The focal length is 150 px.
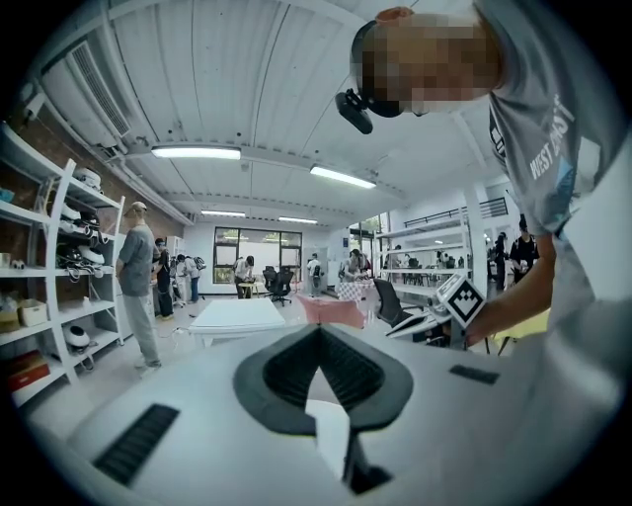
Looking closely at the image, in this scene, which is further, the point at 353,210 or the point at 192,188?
the point at 353,210

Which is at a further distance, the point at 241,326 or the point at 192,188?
the point at 192,188

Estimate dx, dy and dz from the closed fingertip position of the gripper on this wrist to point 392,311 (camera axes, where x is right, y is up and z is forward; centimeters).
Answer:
(92.4, -69.5, 155.7)

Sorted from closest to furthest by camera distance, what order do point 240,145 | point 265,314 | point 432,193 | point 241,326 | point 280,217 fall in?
point 241,326 → point 265,314 → point 240,145 → point 432,193 → point 280,217

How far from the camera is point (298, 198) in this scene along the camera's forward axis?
12.440ft

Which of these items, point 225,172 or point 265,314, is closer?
point 265,314

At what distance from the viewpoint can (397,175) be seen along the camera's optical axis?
102.44 inches

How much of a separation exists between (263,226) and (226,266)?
1.90 meters

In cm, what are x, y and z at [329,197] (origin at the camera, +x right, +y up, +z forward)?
(29.9, 143.3, 372.7)

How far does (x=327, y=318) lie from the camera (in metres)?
1.26

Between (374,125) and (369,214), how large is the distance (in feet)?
11.36

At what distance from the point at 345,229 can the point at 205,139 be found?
15.045ft

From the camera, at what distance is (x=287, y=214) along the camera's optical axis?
15.196 ft

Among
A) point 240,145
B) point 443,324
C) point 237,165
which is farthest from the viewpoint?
point 237,165

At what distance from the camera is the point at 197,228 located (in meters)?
4.32

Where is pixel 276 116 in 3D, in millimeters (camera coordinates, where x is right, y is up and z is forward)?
(-491, 1637, 1381)

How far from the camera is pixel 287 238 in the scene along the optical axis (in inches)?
201.42

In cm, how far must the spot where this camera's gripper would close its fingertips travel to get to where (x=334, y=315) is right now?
125.4

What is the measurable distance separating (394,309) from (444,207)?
743.5 cm

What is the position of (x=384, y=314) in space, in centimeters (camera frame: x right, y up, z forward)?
(89.4, -84.3, 180.5)

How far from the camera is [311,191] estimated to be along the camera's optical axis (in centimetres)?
342.1

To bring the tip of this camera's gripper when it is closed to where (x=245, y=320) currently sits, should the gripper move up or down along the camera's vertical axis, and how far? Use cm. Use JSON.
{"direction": "down", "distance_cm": 41.8}

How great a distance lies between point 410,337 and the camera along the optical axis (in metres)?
0.21

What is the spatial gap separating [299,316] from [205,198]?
12.321 feet

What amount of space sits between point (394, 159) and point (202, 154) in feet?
9.48

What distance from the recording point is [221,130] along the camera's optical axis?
144.9 centimetres

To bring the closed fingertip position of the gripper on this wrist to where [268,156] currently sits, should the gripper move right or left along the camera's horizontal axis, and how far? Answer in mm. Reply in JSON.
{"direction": "left", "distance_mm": 746}
